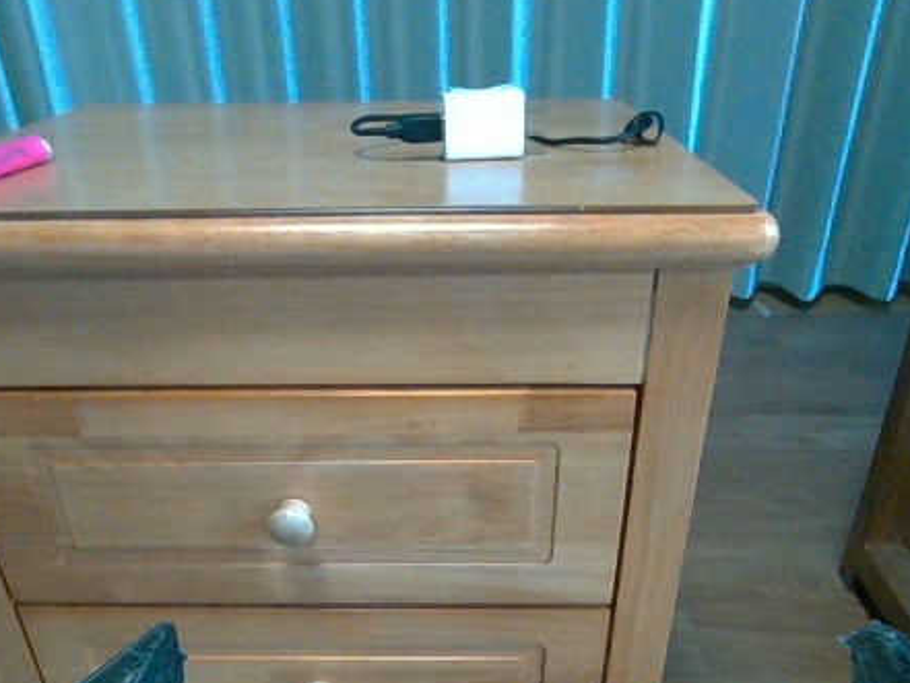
The top drawer located at 291,498, left of the hand or right of it? Answer: Left.
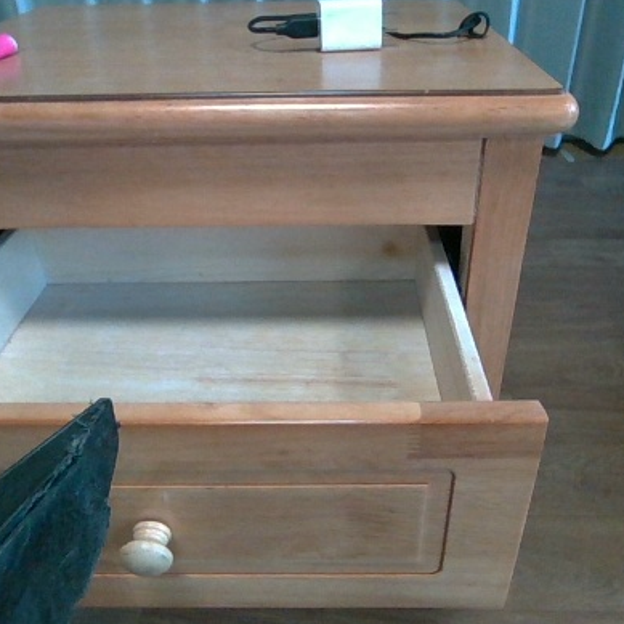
The drawer located at 283,522, left of the hand or right of it? Answer: Left.
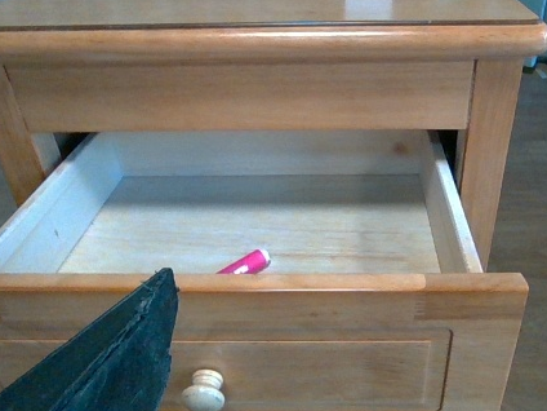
The pink marker located at 247,264, left of the hand or right of it? Answer: Left.
